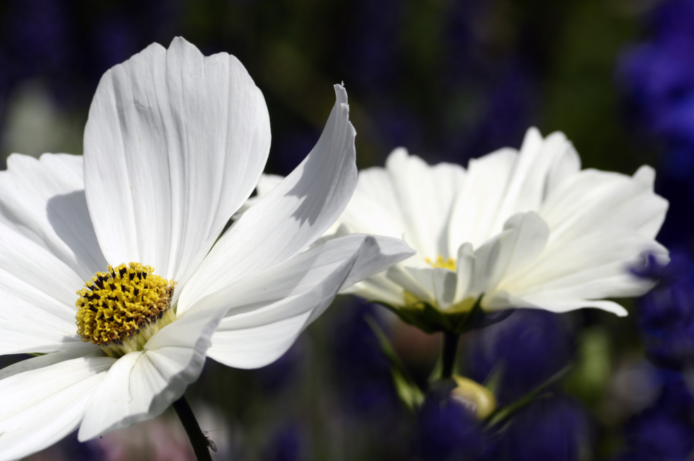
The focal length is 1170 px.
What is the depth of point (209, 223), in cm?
18.1
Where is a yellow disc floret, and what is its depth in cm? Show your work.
Location: (123, 305)
Endpoints: (77, 326), (174, 282)
Span in pixels = sqrt((174 - 77)**2 + (326 - 282)**2) = 107 px
True span ~ 1.6 cm
Depth = focal length * true span / span in pixels = 1170 * 1.6 / 107 = 17.5 cm
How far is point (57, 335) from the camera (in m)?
0.179
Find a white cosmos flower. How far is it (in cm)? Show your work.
Location: (506, 229)
Endpoints: (246, 205), (656, 232)
Span in pixels = sqrt((656 - 246)**2 + (232 - 205)**2) = 411 px
True span ~ 6.7 cm
Depth = focal length * true span / span in pixels = 1170 * 6.7 / 411 = 19.1 cm
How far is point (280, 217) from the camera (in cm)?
17.7
